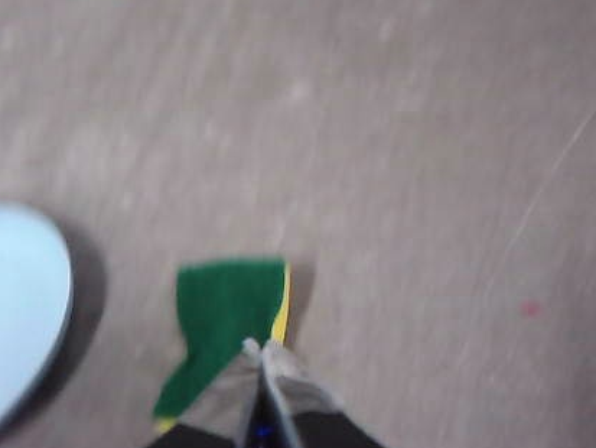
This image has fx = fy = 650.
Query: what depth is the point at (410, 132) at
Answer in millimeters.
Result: 442
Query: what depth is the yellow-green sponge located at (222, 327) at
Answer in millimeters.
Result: 354
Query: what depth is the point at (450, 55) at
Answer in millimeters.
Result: 474
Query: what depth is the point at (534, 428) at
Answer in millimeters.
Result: 315
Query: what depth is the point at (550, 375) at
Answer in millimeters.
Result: 327
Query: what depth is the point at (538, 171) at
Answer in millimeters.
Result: 397
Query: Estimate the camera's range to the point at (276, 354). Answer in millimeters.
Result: 127
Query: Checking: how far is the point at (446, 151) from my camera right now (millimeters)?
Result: 424
